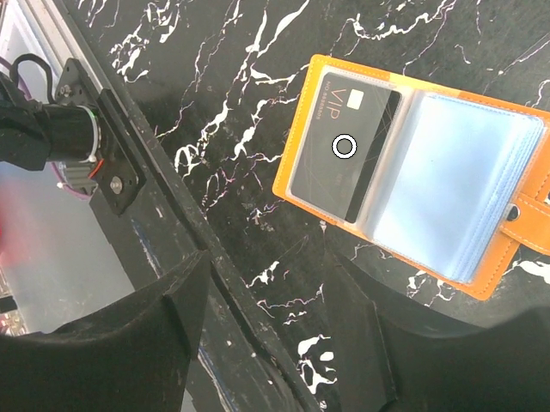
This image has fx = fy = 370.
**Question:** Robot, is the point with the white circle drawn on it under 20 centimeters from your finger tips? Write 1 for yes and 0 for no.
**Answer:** 1

